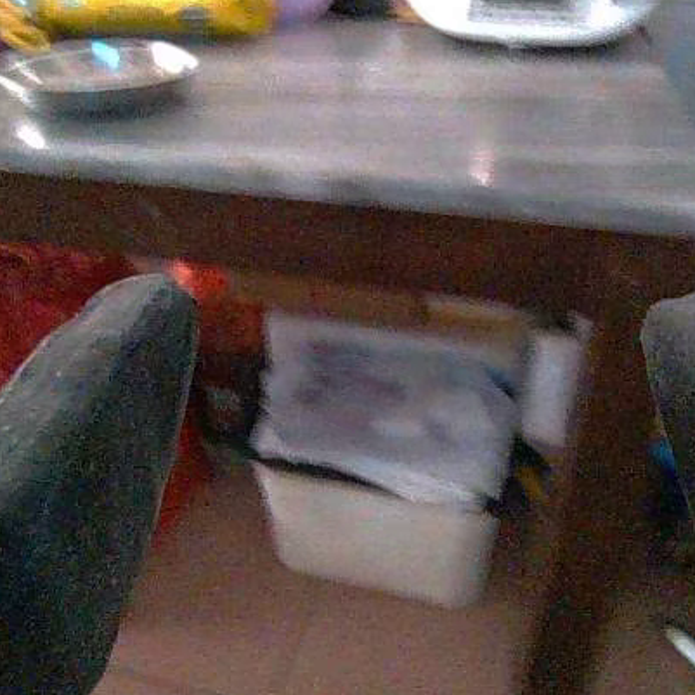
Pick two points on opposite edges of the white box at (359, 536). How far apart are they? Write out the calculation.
Real size ≈ 30.3 cm
Opposite edges: (271, 517), (489, 564)
Size in pixels = √((489 − 271)² + (564 − 517)²) = 223 px
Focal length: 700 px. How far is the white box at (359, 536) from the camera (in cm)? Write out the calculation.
Distance = focal length × real size / size in pixels = 700 × 30.3 / 223 = 95.1 cm
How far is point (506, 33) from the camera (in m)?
0.73
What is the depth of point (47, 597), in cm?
6.0
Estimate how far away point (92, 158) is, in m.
0.47
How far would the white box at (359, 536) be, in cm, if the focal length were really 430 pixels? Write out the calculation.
Distance = focal length × real size / size in pixels = 430 × 30.3 / 223 = 58.4 cm
